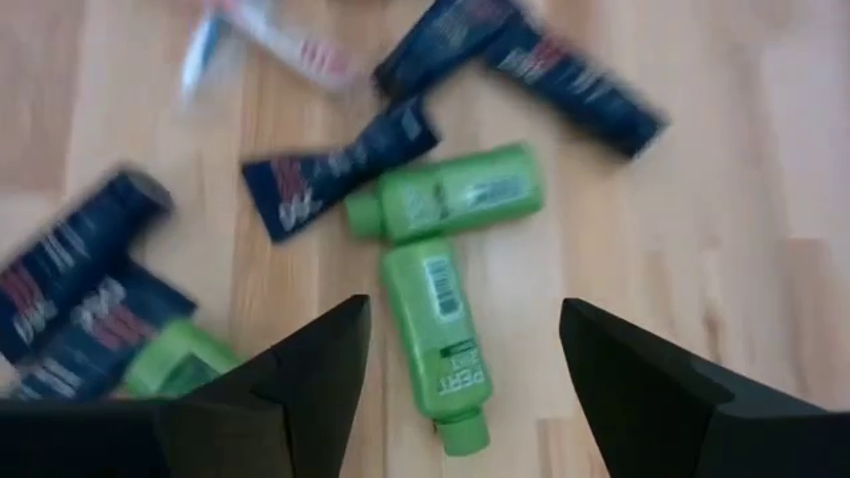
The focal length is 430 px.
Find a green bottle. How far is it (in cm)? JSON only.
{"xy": [449, 376], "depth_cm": 19.3}
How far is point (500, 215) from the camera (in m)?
0.217
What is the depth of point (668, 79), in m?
0.258
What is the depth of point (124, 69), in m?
0.234
